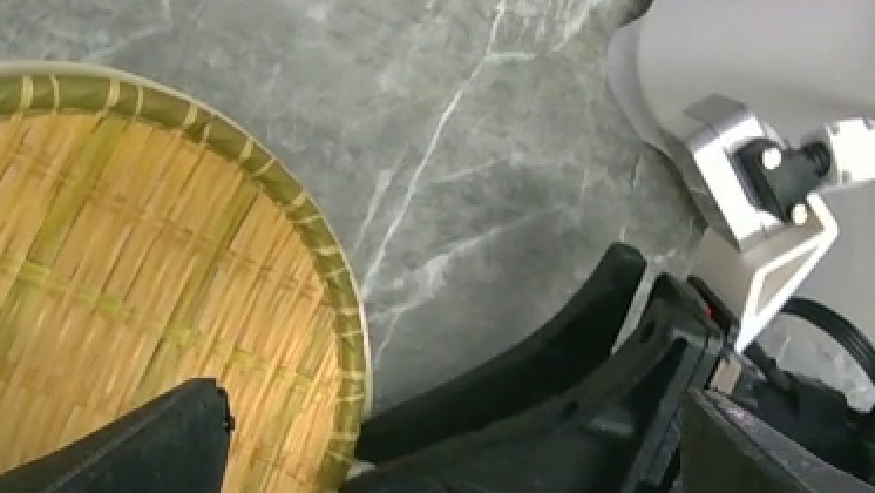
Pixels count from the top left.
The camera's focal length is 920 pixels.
Lateral shift needed to align the end effector with the woven plate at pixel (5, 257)? 125 mm left
What's the along-axis gap between the gripper tips and the woven plate? 82 mm
